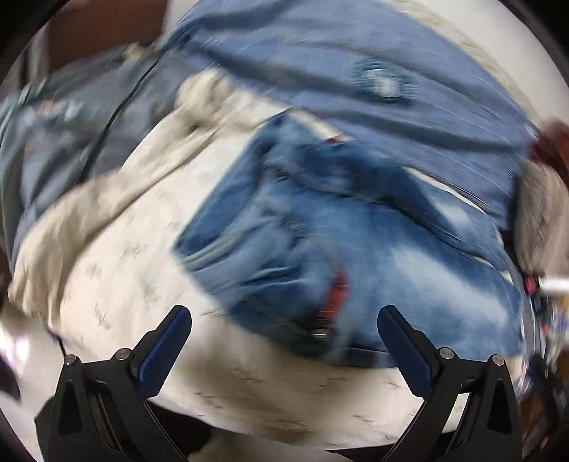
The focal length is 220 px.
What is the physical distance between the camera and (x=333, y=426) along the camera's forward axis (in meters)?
0.132

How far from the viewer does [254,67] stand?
352 millimetres

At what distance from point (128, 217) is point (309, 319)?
0.216 metres

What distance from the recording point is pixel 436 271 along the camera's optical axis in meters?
0.244

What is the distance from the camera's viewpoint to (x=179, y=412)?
12.2 cm

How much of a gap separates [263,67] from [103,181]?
0.376 metres

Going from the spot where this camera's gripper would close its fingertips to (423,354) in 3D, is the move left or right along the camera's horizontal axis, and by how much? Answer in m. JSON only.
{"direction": "right", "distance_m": 0.053}

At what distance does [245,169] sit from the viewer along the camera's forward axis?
0.202m

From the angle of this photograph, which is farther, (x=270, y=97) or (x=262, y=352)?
(x=270, y=97)

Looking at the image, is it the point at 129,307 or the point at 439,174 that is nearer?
the point at 129,307

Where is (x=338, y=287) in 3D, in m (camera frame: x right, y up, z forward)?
(0.047, -0.036, 0.179)

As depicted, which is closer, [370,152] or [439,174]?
[370,152]

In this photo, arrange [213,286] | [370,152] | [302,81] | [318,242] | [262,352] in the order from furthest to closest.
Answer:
[302,81]
[370,152]
[318,242]
[262,352]
[213,286]

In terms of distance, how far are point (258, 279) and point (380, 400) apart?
0.523 feet

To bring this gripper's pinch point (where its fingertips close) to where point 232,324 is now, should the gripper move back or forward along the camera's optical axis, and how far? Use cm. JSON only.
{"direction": "forward", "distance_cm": 3.7}

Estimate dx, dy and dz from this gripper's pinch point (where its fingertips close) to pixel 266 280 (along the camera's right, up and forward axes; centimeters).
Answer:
(-1.2, 0.8, 3.0)

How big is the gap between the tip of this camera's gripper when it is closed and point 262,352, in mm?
61

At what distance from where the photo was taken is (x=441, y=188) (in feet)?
1.318

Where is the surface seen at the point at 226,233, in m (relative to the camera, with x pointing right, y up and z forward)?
(-0.042, 0.008, 0.162)

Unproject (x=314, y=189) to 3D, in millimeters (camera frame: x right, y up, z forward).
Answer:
(40, 68, 268)

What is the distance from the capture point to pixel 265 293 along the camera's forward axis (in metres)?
0.157

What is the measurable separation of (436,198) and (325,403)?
410 millimetres

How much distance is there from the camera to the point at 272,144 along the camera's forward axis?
30.0 cm

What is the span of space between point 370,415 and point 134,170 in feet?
1.273

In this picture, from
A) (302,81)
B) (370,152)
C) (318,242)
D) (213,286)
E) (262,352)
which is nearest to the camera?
(213,286)

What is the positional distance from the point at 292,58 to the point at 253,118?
0.595 ft

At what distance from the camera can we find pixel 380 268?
0.716ft
